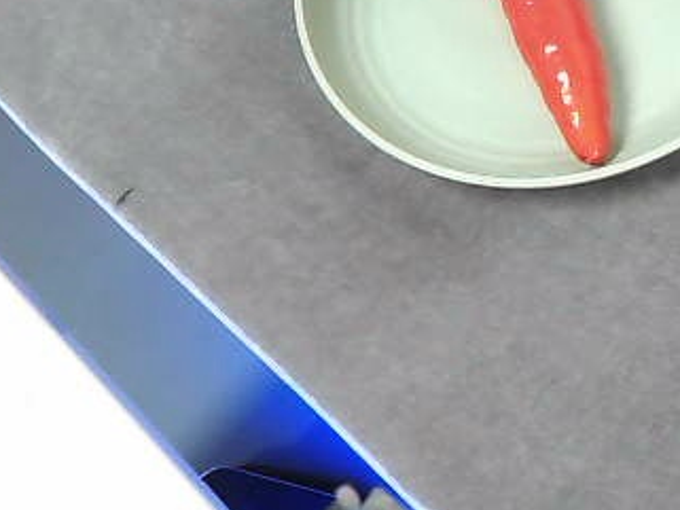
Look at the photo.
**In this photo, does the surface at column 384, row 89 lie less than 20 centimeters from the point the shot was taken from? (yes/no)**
no

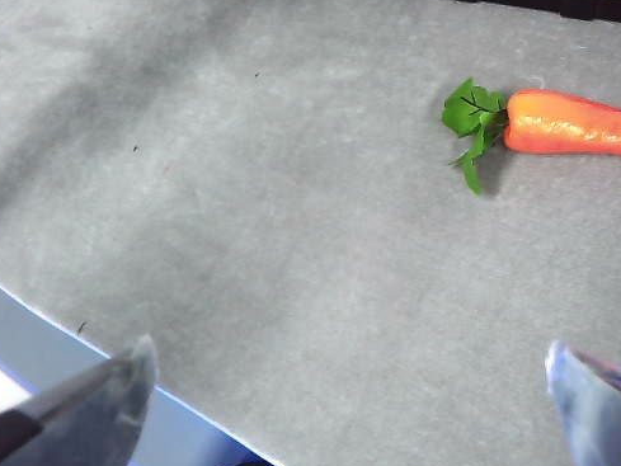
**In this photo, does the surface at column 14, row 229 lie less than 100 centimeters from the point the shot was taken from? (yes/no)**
yes

